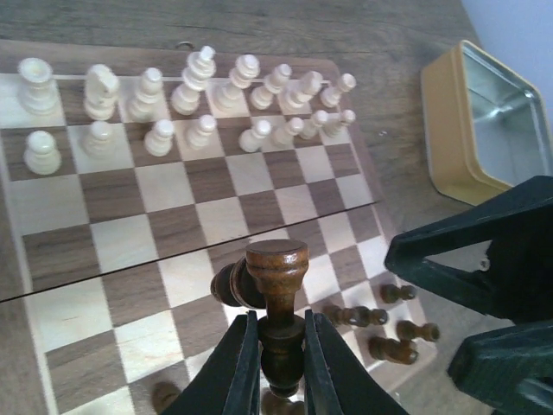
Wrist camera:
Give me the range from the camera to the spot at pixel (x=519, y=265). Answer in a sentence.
Along the camera's viewing axis, the spot at pixel (x=519, y=265) is 14.2 cm out.
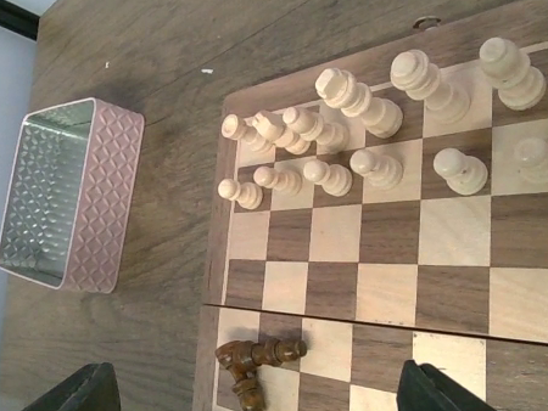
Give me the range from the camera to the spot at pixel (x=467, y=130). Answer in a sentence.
Along the camera's viewing axis, the spot at pixel (x=467, y=130) is 21.5 cm out.
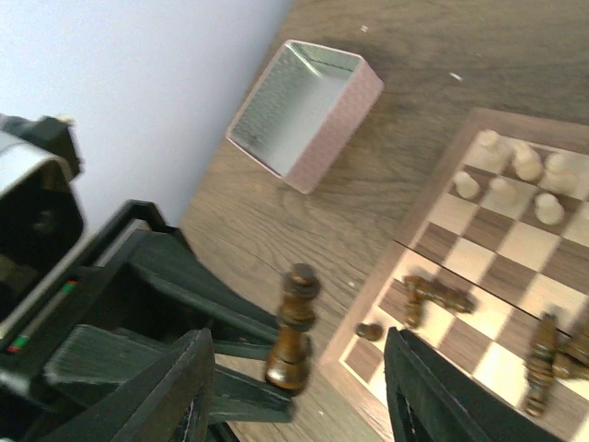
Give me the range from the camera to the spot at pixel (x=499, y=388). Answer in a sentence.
Along the camera's viewing axis, the spot at pixel (x=499, y=388) is 24.5 cm out.
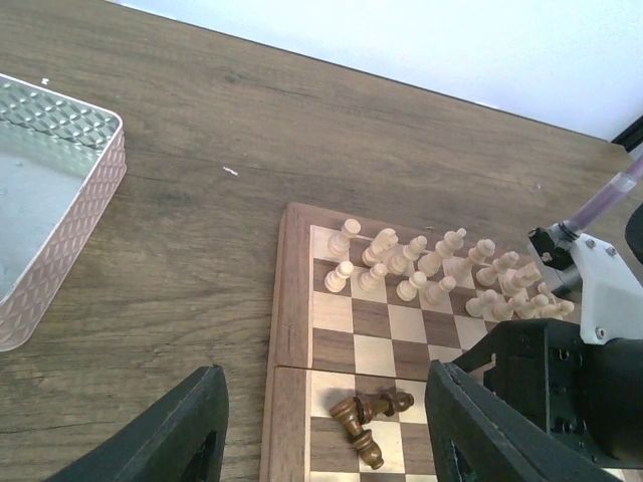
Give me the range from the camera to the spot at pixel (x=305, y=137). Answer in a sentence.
Along the camera's viewing axis, the spot at pixel (x=305, y=137) is 43.4 cm out.
